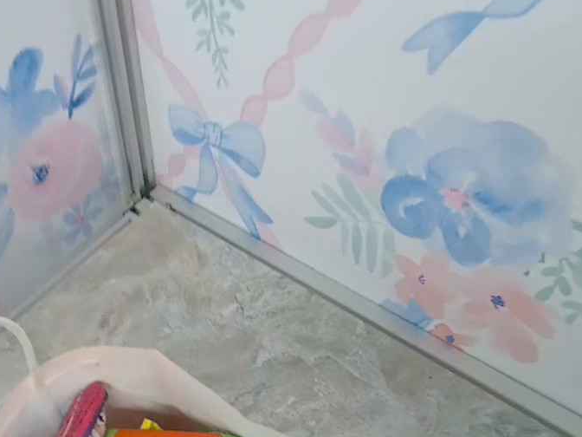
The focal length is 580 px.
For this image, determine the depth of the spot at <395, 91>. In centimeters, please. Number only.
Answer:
55.4
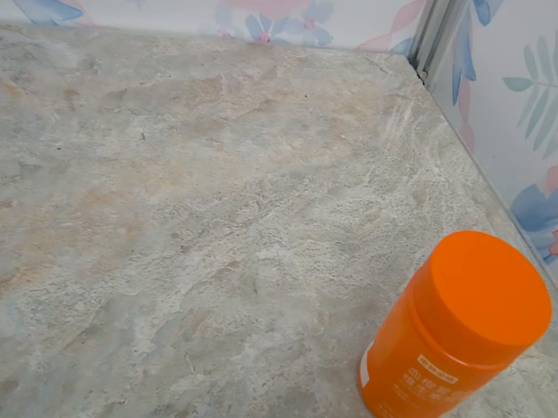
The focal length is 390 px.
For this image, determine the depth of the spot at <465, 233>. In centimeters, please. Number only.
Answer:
16.3
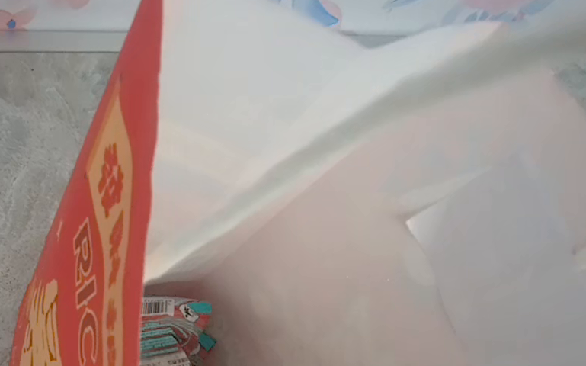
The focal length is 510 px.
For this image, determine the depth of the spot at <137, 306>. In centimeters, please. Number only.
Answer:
7.9
